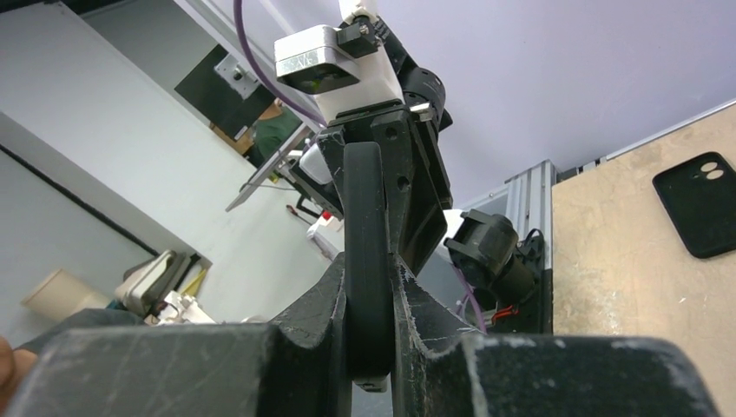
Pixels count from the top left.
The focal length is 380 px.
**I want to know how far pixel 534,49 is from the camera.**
about 0.602 meters

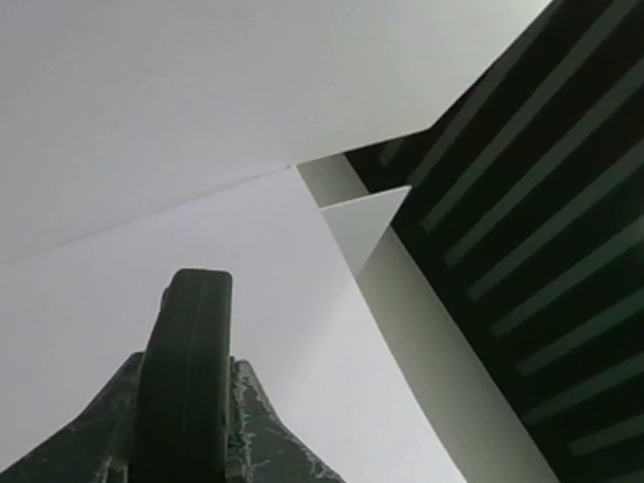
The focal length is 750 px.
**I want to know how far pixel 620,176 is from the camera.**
about 2.327 meters

